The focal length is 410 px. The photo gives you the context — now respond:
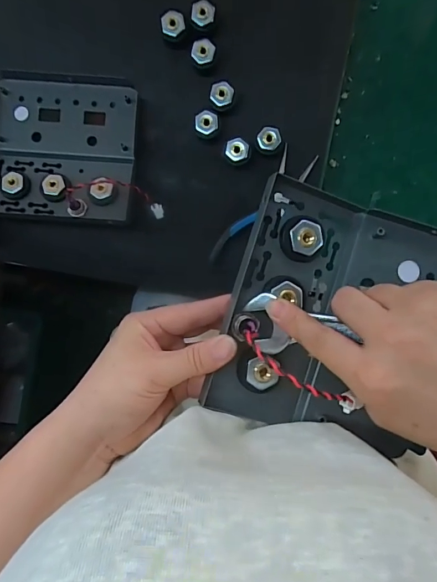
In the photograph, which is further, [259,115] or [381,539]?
[259,115]

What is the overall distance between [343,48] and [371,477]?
425 millimetres

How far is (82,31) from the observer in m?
0.476

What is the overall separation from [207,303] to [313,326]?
73 millimetres

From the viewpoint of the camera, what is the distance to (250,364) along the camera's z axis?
0.269 meters

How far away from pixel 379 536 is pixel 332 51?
0.447 m

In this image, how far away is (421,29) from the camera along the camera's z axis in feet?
1.413

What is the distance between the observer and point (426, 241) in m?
0.281

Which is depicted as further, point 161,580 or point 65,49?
point 65,49

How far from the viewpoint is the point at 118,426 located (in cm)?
24.6

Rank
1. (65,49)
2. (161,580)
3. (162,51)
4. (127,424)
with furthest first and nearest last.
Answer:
1. (65,49)
2. (162,51)
3. (127,424)
4. (161,580)

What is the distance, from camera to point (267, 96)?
43.5 cm

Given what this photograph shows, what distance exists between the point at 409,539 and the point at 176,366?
0.143 metres

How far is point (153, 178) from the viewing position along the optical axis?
1.473 ft

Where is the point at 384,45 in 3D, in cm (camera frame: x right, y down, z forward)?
(17.7, -26.1, 43.3)

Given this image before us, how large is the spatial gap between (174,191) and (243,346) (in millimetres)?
242

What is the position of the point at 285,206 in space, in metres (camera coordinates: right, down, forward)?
(0.046, -0.057, 0.278)

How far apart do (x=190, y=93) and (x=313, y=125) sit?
13.6cm

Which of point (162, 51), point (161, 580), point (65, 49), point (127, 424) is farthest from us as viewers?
point (65, 49)

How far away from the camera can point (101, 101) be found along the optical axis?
17.05 inches

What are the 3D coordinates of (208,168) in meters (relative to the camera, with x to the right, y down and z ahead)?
(-0.011, -0.134, 0.447)

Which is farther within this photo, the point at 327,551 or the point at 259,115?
the point at 259,115

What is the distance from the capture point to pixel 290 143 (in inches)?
17.00
